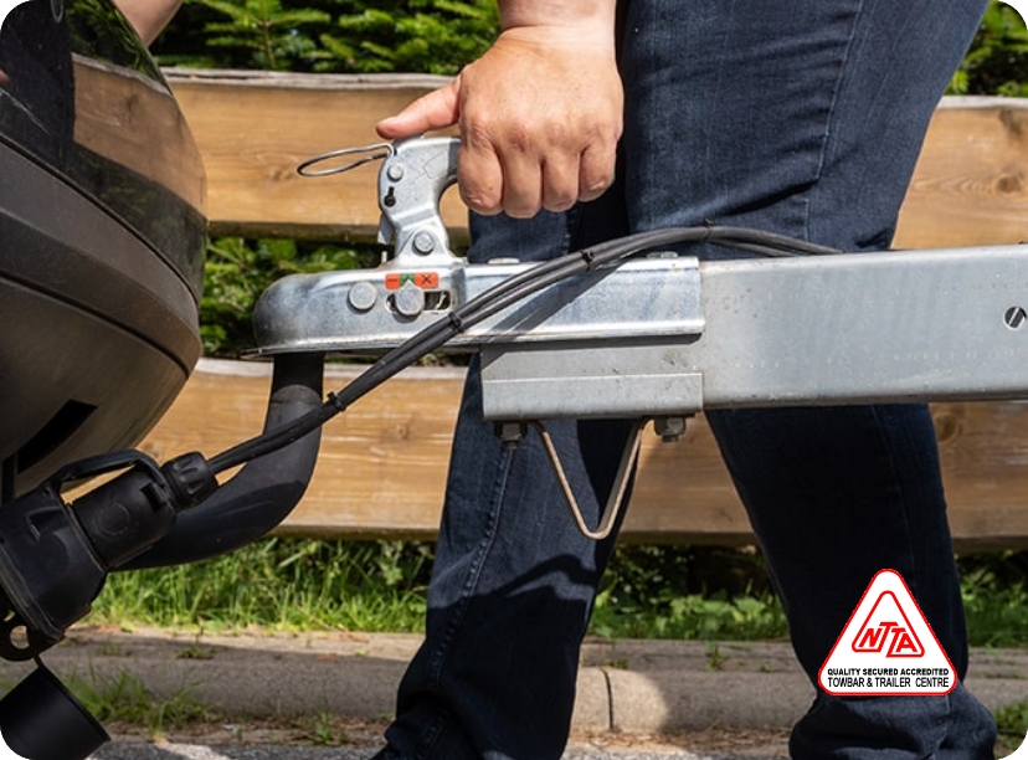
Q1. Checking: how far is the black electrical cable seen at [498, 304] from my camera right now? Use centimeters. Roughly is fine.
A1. 150 centimeters

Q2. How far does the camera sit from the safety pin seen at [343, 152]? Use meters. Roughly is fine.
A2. 1.68 meters

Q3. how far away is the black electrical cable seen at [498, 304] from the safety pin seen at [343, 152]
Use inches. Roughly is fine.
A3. 10 inches

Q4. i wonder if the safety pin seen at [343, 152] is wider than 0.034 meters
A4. No

